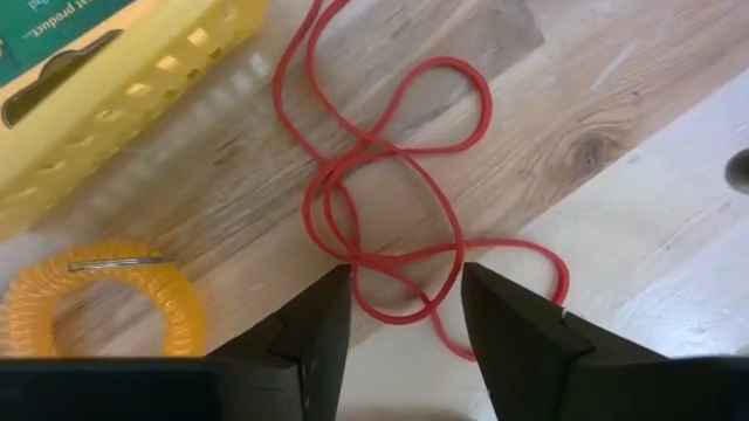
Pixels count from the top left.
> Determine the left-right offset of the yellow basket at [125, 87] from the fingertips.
59 millimetres left
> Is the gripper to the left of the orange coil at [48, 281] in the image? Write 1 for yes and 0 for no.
0
